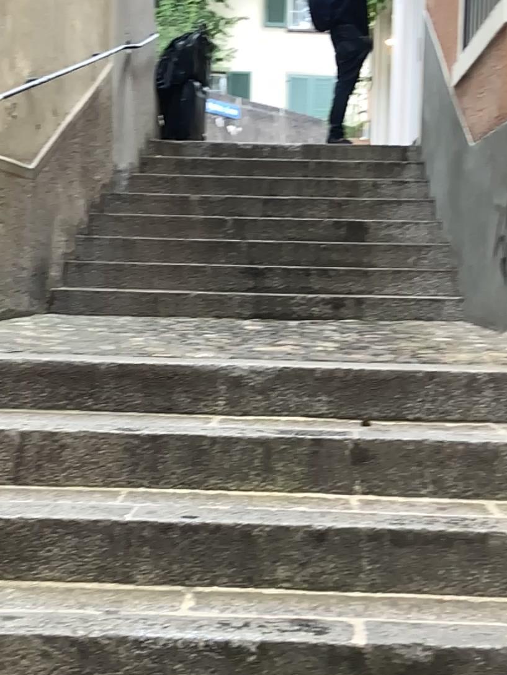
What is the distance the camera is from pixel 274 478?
2.56 metres

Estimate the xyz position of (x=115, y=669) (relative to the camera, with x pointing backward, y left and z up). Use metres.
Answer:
(-2.03, 0.28, -0.68)

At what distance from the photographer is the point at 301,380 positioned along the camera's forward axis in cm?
297

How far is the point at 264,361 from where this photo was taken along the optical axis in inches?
124

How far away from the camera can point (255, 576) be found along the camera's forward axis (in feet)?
7.50

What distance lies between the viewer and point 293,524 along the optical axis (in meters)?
2.36

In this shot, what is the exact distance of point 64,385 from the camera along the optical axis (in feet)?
9.70

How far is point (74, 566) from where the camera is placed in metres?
2.32

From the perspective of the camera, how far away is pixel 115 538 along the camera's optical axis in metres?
2.35

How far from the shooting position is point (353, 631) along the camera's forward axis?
204cm
